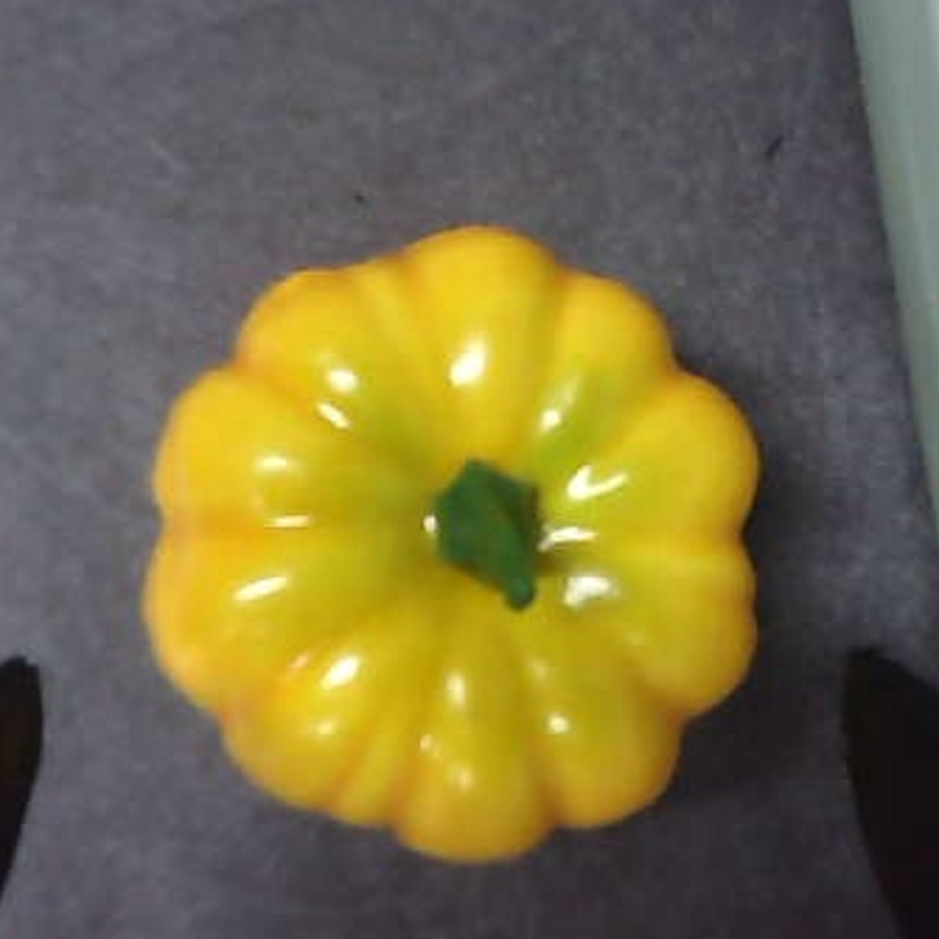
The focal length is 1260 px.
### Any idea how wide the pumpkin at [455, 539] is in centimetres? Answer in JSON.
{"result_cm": 7.1}

